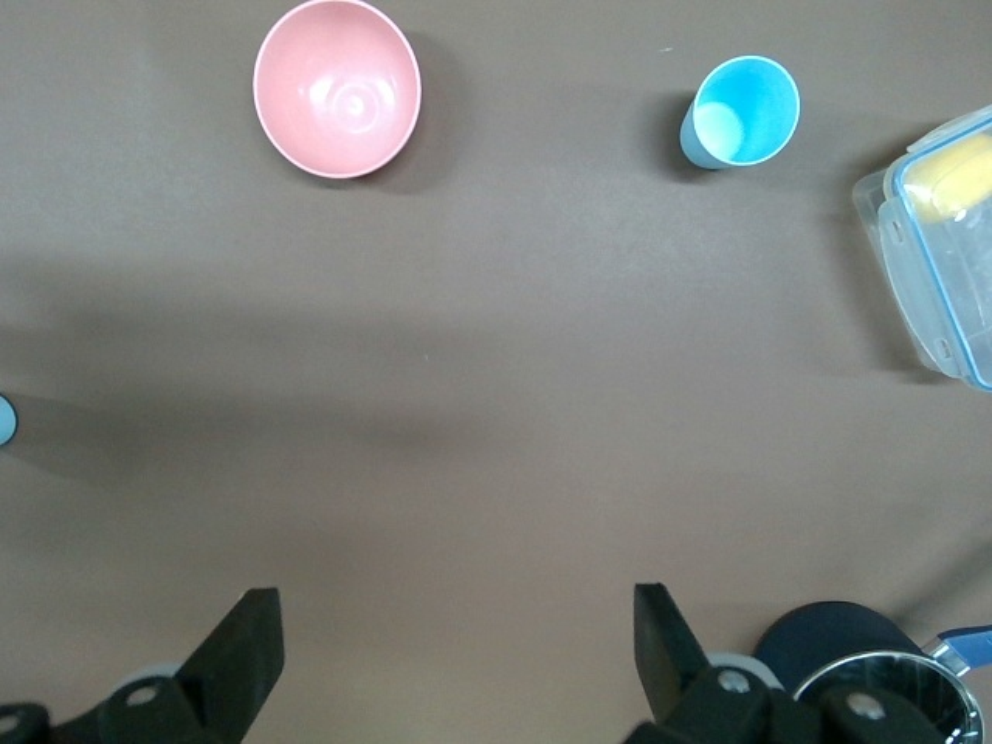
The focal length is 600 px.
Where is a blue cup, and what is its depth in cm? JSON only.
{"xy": [741, 117], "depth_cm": 49.4}
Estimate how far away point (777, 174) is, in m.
0.513
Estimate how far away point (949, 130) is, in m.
0.434
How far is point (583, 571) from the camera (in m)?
0.588
